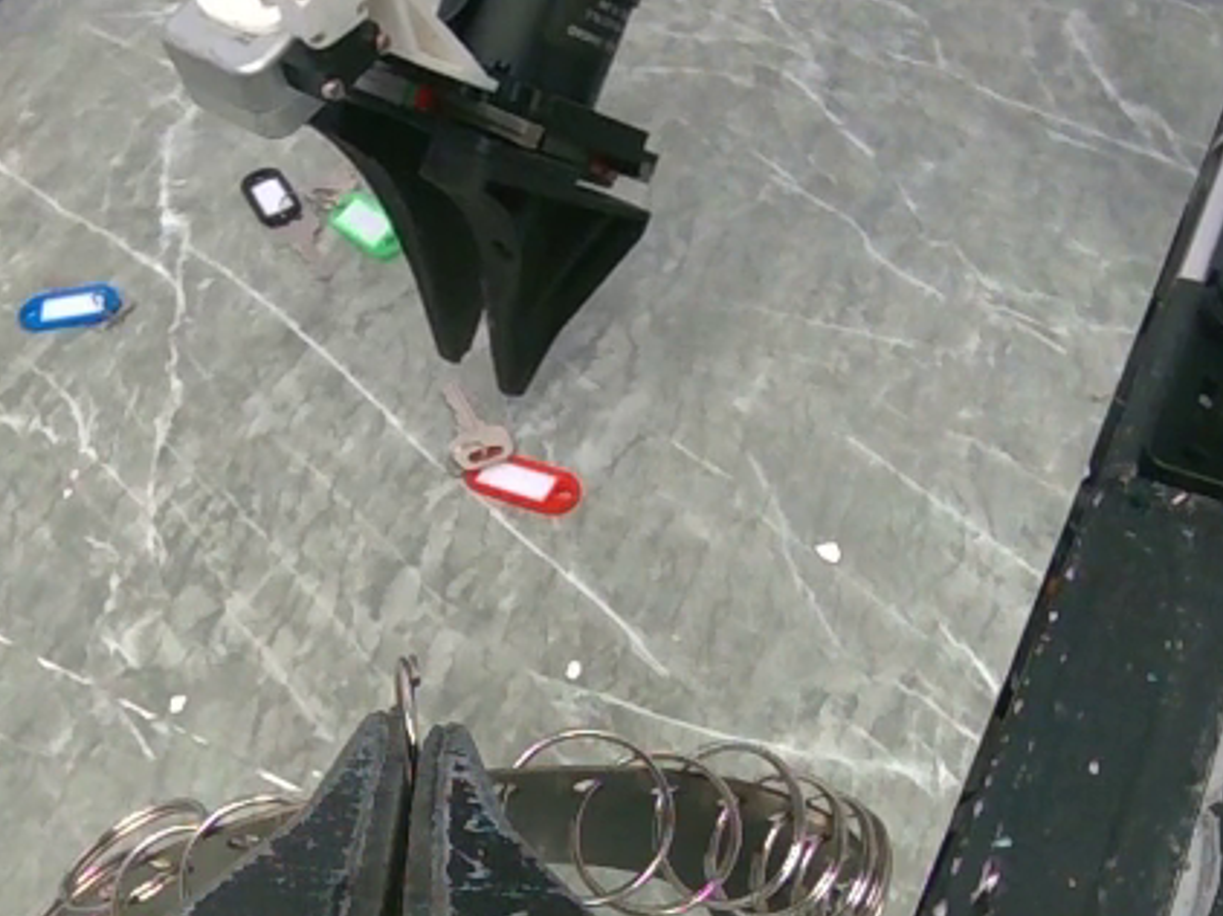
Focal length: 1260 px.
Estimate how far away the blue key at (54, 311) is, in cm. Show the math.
Real span ≈ 5.0 cm
Edge pixels: (17, 318), (123, 300)
Apparent span = √((123 − 17)² + (318 − 300)²) = 108 px
Distance = focal length × real span / apparent span = 1260 × 5.0 / 108 = 58.3 cm
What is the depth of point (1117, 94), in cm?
60.9
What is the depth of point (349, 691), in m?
0.449
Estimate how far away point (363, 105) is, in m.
0.376
